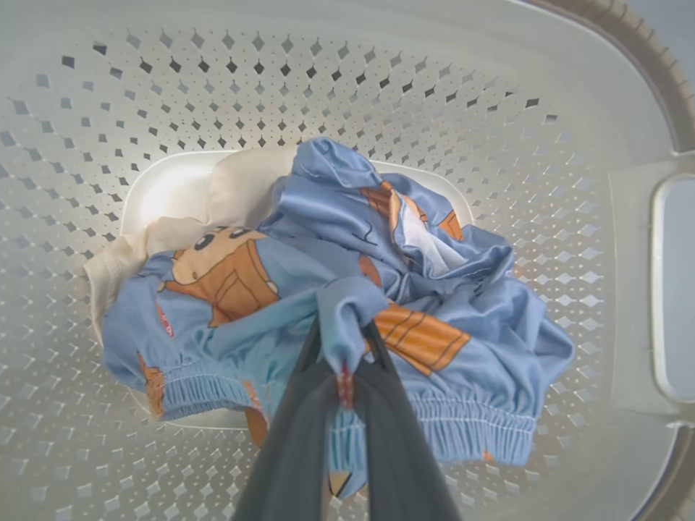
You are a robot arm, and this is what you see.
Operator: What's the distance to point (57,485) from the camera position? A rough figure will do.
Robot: 120 millimeters
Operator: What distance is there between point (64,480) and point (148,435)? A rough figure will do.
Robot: 48 millimeters
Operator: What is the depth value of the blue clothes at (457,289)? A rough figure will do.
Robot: 149 millimeters
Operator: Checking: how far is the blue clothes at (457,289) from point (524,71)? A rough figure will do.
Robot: 99 millimeters
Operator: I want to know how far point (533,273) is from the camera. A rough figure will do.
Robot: 199 millimeters
